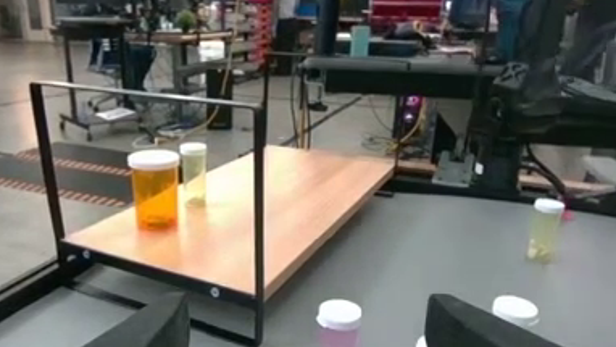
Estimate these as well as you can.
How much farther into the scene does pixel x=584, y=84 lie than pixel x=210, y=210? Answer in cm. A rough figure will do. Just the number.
53

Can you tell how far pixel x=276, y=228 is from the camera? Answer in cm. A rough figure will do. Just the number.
51

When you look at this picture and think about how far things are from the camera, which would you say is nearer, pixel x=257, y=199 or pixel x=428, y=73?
pixel x=257, y=199

